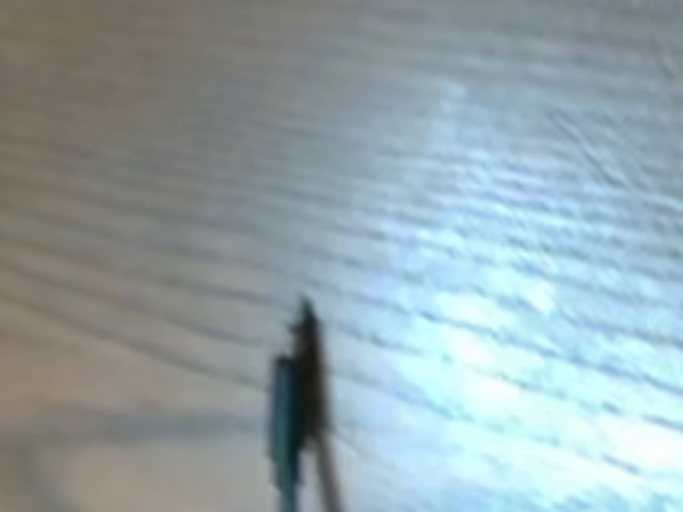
Measured from the camera, is the point at (380, 254) farther than the point at (43, 400)? Yes or no? Answer: No
Looking at this photo, what's the depth of the point at (393, 290) in cm? Roughly is fine. Answer: Around 22 cm
Compute the depth of the point at (351, 406) in camera coordinates. In cm, please. Roughly is fine. Answer: Around 23 cm
